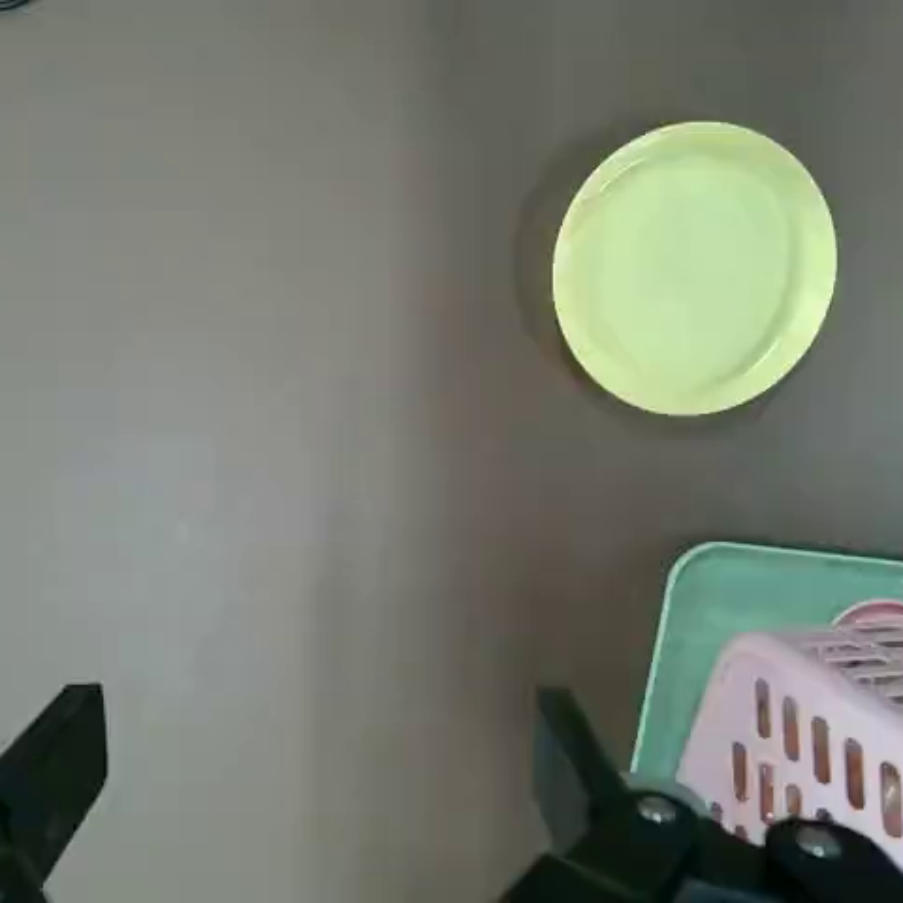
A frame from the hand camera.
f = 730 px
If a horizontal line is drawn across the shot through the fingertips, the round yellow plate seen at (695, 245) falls above it.
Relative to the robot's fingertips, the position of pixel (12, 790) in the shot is lower.
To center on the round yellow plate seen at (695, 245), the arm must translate right.
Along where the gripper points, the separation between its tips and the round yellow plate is 35 centimeters.
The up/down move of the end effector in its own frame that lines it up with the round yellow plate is 15 centimeters up.
